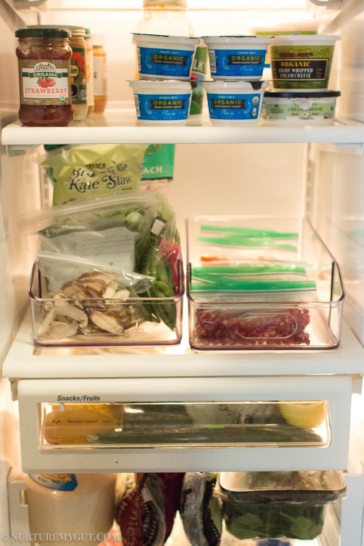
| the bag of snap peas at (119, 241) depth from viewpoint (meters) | 1.3 |
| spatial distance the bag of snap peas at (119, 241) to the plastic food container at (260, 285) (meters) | 0.2 |
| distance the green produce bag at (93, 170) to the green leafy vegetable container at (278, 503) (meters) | 0.6 |
